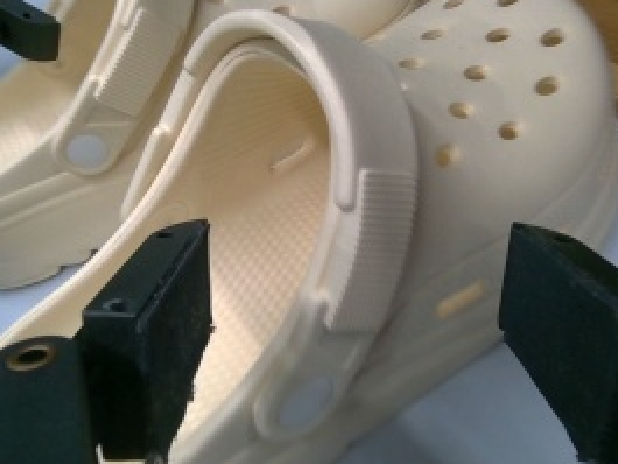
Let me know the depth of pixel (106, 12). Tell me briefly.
Seen from the camera, pixel (106, 12) lies at a depth of 21.5 centimeters.
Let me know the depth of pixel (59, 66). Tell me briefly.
Seen from the camera, pixel (59, 66) lies at a depth of 22.6 centimeters.
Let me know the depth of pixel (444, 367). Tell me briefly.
Seen from the camera, pixel (444, 367) lies at a depth of 16.0 centimeters.
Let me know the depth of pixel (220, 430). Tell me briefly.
Seen from the camera, pixel (220, 430) lies at a depth of 12.0 centimeters.
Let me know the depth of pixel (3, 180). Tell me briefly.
Seen from the camera, pixel (3, 180) lies at a depth of 19.5 centimeters.
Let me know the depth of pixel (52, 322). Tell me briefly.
Seen from the camera, pixel (52, 322) lies at a depth of 16.9 centimeters.
